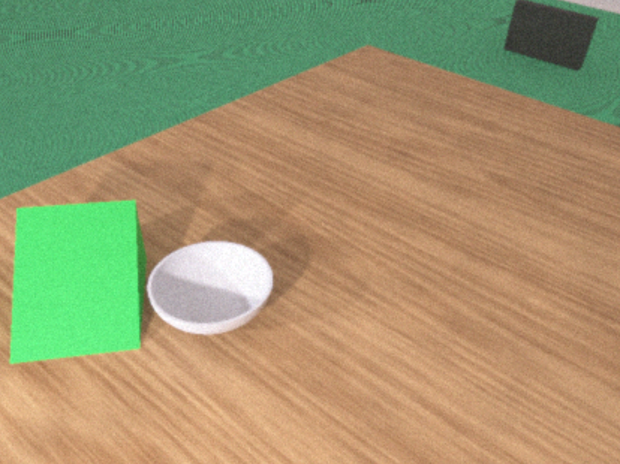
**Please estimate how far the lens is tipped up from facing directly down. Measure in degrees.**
52

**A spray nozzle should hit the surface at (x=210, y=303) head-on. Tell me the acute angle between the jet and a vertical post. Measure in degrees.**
0

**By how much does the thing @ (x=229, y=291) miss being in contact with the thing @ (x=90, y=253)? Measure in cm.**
1.4

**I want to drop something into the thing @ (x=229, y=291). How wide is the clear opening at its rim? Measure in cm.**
11.3

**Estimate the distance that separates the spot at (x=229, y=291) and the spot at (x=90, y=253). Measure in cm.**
14.1

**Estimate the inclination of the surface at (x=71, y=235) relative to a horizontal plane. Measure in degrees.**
31

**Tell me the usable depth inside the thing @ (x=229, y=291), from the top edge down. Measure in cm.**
3.7

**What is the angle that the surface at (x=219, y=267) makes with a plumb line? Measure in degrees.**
44

